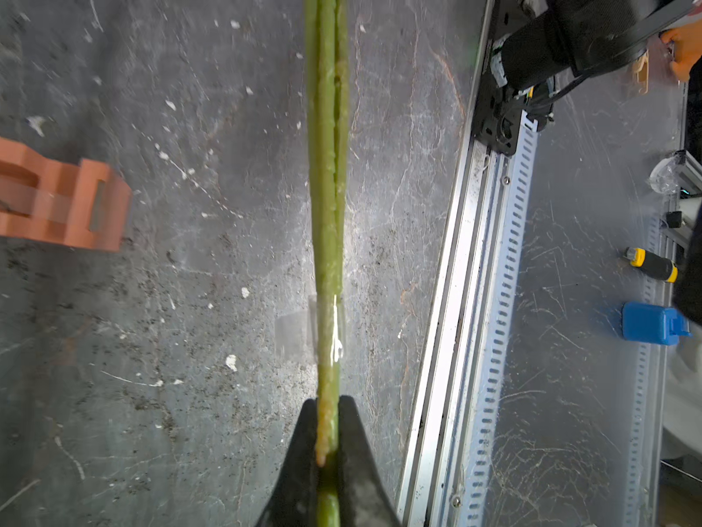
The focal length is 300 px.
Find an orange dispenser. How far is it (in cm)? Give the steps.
Location: (18, 194)
Endpoints: (4, 235), (22, 144)
Apparent span = sqrt((22 - 4)^2 + (235 - 144)^2) = 93 px
Actual span ≈ 4.3 cm
Distance = focal length * actual span / apparent span = 300 * 4.3 / 93 = 13.9 cm
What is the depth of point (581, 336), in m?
0.437
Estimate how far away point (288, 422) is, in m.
0.251
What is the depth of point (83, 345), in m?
0.195
